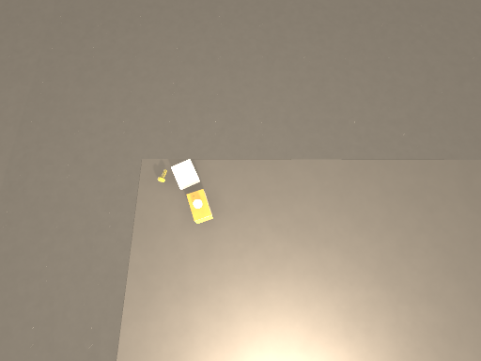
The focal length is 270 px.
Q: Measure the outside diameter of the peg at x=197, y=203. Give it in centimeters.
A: 2.7
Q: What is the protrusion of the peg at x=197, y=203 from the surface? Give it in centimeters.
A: 1.1
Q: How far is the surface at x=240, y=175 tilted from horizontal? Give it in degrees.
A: 0
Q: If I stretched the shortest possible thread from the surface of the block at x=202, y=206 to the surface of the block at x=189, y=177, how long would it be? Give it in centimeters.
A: 3.8
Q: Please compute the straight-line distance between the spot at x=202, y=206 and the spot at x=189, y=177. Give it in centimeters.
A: 12.5
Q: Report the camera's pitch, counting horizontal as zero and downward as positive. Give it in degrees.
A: 72
